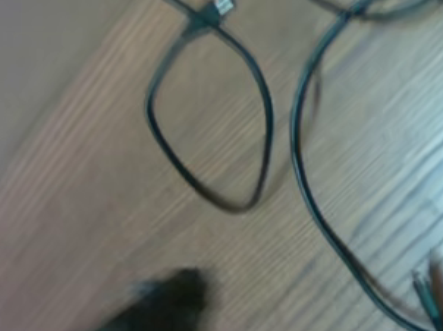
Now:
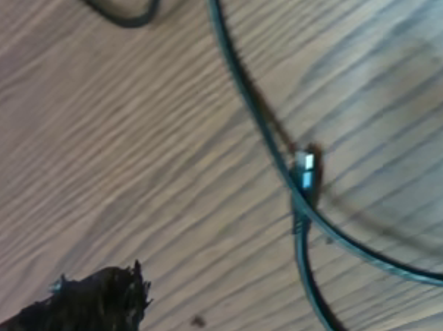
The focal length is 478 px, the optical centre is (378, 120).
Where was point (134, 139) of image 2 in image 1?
[235, 293]
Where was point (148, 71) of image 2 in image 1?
[248, 242]
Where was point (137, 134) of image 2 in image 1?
[238, 288]
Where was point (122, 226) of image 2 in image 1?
out of view
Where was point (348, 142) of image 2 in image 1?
[387, 274]
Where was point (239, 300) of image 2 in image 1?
out of view
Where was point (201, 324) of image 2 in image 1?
out of view
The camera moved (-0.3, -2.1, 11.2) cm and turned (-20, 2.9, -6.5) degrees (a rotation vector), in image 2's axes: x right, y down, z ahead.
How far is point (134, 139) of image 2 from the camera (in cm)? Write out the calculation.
Same point in image 1: (235, 293)
Lens distortion: small
Corrected for the turn = (235, 293) rotated by (20, -2.9, 6.5) degrees = (208, 103)
Parallax in x = 208 - 134 = 74 px
Pixels from centre = 208 - 378 = -170 px
Depth = (focal length · move right - pixels from centre · move ahead) / parallax = (478 · (-0.3) - (-170) · 11.2) / 74 = (-143.4 - (-1904)) / 74 = 1760.6 / 74 = 23.8 cm
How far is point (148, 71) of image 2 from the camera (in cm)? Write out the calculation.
Same point in image 1: (248, 242)
Lens distortion: small
Corrected for the turn = (248, 242) rotated by (20, -2.9, 6.5) degrees = (221, 57)
Parallax in x = 221 - 148 = 73 px
Pixels from centre = 221 - 378 = -157 px
Depth = (focal length · move right - pixels from centre · move ahead) / parallax = (478 · (-0.3) - (-157) · 11.2) / 73 = (-143.4 - (-1758.4)) / 73 = 1615 / 73 = 22.1 cm
